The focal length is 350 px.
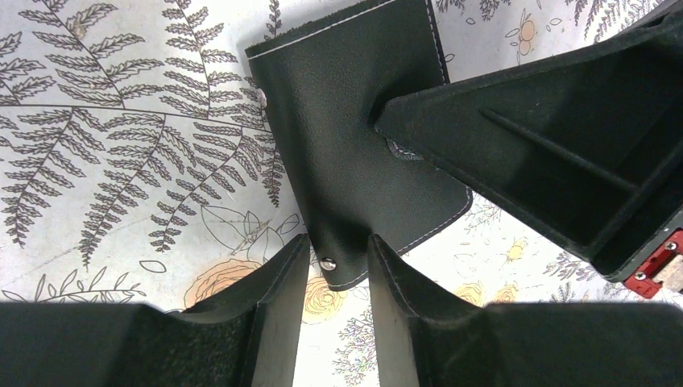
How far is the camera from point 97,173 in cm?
10.8

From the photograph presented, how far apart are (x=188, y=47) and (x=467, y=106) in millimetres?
93

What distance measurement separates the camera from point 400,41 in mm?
129

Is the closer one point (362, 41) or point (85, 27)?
point (85, 27)

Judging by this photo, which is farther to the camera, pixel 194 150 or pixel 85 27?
pixel 194 150

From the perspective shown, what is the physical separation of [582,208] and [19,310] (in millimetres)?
132

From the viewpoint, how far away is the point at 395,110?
123 mm

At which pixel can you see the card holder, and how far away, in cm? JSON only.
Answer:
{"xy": [354, 121], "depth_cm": 13.2}

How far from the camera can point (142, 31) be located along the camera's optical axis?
0.338 ft

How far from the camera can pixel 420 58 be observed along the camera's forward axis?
13.4 cm

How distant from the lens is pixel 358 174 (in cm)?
14.0

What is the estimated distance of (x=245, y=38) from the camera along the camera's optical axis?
0.382ft

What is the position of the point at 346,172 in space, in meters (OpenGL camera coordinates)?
(0.001, 0.010, -0.138)

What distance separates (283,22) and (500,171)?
0.298 ft

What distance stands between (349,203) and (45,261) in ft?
0.34

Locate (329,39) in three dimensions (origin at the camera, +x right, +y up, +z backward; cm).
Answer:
(-0.5, 5.4, -11.8)

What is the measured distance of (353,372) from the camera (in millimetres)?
192

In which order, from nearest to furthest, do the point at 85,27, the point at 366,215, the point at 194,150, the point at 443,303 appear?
1. the point at 443,303
2. the point at 85,27
3. the point at 194,150
4. the point at 366,215
